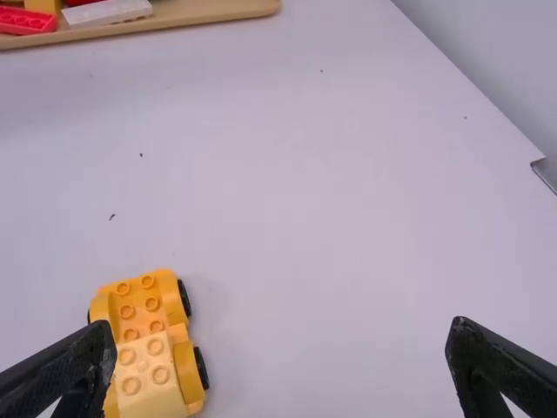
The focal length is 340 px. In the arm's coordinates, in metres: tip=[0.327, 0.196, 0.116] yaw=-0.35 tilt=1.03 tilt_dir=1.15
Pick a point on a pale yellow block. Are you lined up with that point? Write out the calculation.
Pale yellow block: at (145, 379)
Going straight down, the gripper lands at: (257, 393)
Error right in the picture ≈ -0.064 m
Error up in the picture ≈ 0.002 m
Picture right, in the arm's axes = (cos(yaw), sin(yaw)) = (cos(-0.35), sin(-0.35)) = (0.939, -0.343)
Picture up, in the arm's axes = (-sin(yaw), cos(yaw)) = (0.343, 0.939)
Move = error right · picture right + error up · picture up = -0.064 · (0.939, -0.343) + 0.002 · (0.343, 0.939) = (-0.059, 0.024) m
Target = tip + move = (0.327, 0.196) + (-0.059, 0.024) = (0.268, 0.220) m
Length of the move = √((-0.059)² + 0.024²) = 0.064 m
Lined up (within 0.02 m)? 0.064 ≥ 0.02, so no
